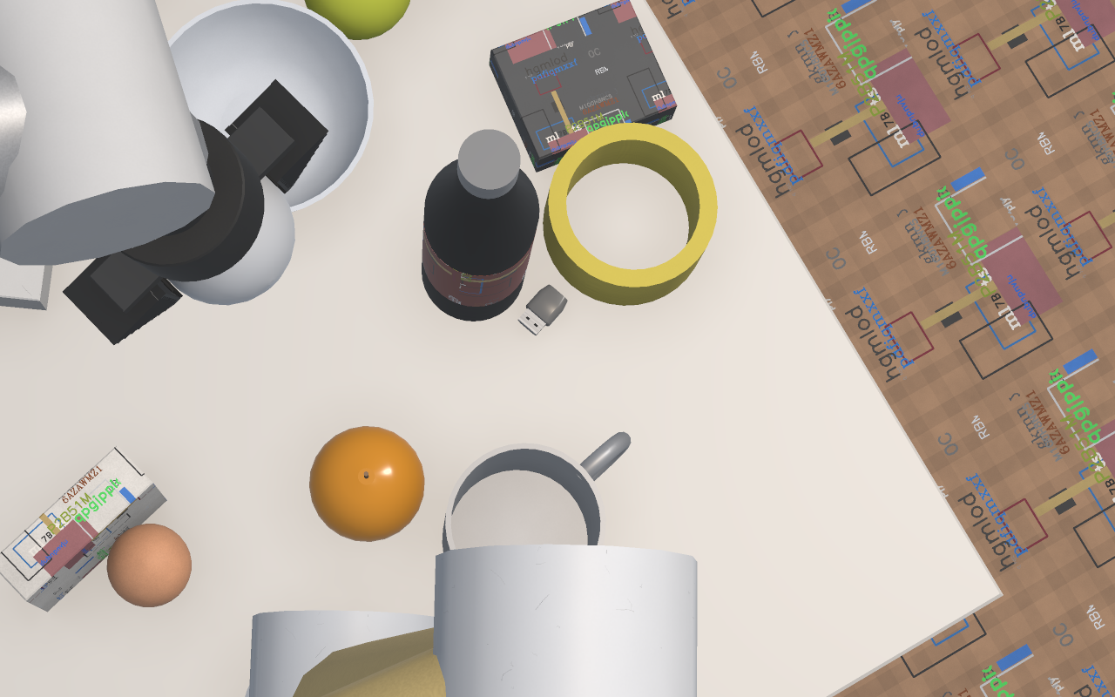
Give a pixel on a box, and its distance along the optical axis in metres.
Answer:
(78, 530), 1.154 metres

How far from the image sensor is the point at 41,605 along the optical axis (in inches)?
46.79

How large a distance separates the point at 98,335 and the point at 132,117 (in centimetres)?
48.7

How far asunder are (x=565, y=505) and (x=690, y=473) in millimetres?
75

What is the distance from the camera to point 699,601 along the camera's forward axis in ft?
4.081

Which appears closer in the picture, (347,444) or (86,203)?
(86,203)

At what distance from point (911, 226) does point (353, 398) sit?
1068mm

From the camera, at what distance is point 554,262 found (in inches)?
50.10

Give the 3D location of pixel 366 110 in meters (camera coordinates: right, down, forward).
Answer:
(-0.109, -0.135, 1.243)

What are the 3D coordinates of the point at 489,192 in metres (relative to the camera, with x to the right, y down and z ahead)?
(-0.033, -0.075, 1.048)

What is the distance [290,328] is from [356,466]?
11.3 cm

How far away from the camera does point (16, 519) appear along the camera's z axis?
4.021ft

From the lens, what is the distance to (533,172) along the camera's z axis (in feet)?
4.222

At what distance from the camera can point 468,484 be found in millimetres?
1212

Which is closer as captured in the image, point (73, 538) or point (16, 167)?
point (16, 167)

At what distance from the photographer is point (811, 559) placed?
4.112 ft

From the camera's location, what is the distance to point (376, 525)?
1.192 meters

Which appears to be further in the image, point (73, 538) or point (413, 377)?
point (413, 377)
